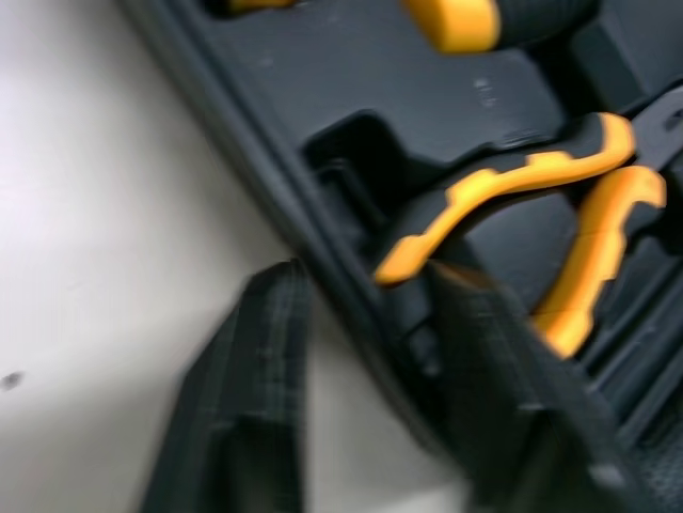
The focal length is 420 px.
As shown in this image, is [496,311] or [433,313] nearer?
[496,311]

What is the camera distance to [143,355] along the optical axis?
0.326ft

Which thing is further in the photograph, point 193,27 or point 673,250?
point 673,250

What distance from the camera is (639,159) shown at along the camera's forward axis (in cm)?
12.2

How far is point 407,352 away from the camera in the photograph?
9.1 cm

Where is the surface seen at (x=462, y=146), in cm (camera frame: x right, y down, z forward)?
(3.1, -2.7, 10.7)

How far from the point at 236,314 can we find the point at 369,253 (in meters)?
0.035

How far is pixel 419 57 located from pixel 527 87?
3.5 centimetres

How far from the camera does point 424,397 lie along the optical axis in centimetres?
9.0

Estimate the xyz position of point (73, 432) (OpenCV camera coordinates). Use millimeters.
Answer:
(-59, 40, 93)

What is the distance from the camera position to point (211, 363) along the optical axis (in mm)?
62

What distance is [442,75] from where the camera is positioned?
0.108 meters

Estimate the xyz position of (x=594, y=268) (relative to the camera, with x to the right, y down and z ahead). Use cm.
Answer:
(6.6, 0.4, 10.7)

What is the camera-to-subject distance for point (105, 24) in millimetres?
104

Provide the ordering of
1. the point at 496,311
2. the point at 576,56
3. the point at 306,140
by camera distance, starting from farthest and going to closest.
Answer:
the point at 576,56 > the point at 306,140 > the point at 496,311

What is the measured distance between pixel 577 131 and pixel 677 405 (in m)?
0.079

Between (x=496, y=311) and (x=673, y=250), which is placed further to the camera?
(x=673, y=250)

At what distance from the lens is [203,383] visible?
2.37 inches

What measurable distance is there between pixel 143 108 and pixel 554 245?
0.364 feet

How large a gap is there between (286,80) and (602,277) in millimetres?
92

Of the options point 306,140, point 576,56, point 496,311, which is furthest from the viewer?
point 576,56

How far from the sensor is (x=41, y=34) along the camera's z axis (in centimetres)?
10.0
